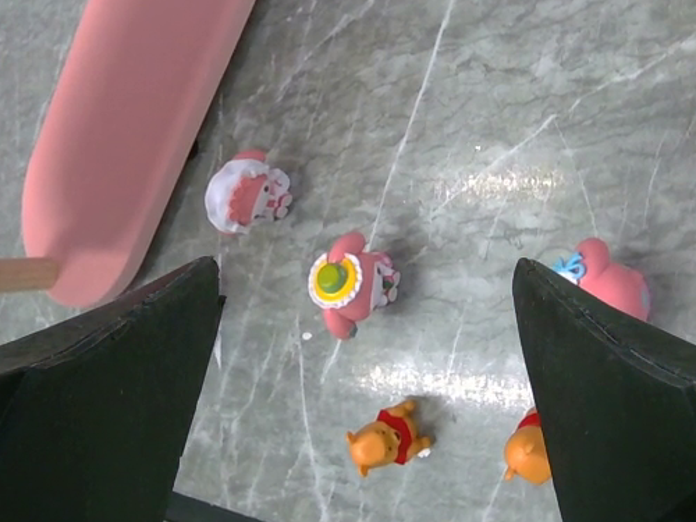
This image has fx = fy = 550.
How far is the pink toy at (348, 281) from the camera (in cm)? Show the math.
True size ≈ 4.1 cm
Edges: (325, 255), (374, 310)
Apparent size = √((374 − 325)² + (310 − 255)²) = 74 px
Depth = focal length × true size / apparent size = 550 × 4.1 / 74 = 30.5 cm
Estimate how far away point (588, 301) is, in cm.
10.9
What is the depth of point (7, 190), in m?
0.593
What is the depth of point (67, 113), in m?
0.489
